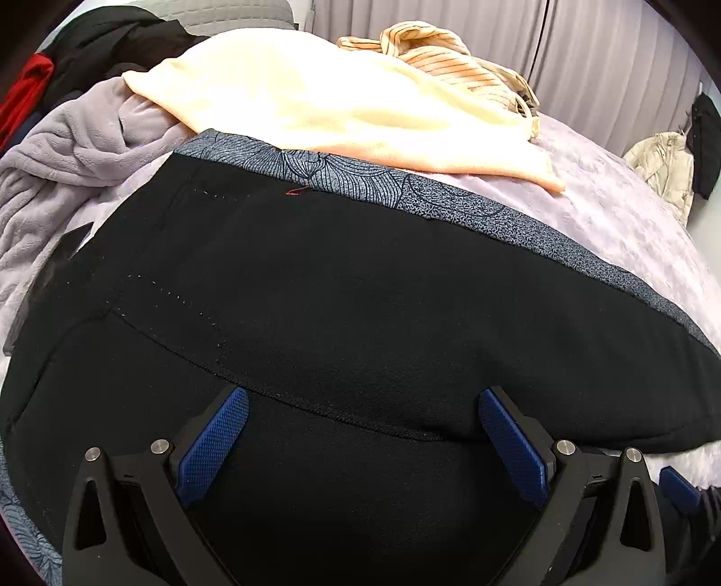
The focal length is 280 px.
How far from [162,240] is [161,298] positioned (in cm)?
4.5

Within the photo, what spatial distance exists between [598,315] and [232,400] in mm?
223

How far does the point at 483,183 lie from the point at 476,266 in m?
0.11

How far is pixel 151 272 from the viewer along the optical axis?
5.20 inches

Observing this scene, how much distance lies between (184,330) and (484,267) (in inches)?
6.52

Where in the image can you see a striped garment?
(433, 50)

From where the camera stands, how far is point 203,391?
0.11 metres

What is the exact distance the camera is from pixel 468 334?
13.3cm

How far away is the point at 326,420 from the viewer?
0.376ft

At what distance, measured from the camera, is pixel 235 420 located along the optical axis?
10.0 cm

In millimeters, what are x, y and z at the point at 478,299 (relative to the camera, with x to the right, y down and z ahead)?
(63, -4, 143)

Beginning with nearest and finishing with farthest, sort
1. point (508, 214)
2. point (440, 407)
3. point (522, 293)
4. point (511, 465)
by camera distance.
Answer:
point (511, 465)
point (440, 407)
point (522, 293)
point (508, 214)

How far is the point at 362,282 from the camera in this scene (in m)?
0.14

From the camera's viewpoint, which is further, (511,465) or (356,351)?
(356,351)

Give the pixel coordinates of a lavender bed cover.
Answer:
[622,217]

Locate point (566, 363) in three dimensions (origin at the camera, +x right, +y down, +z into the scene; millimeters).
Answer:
(118, 33, 127)

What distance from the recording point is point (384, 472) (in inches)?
4.17

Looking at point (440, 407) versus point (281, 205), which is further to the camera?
point (281, 205)

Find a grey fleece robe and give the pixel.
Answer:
[77, 144]

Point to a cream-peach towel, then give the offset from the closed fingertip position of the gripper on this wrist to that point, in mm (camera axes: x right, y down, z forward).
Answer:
(343, 104), offset (-21, -257, 116)

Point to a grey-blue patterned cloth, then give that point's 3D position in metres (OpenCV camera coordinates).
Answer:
(451, 199), at (0.061, -0.074, 0.175)

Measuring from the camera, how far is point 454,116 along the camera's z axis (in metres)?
0.27
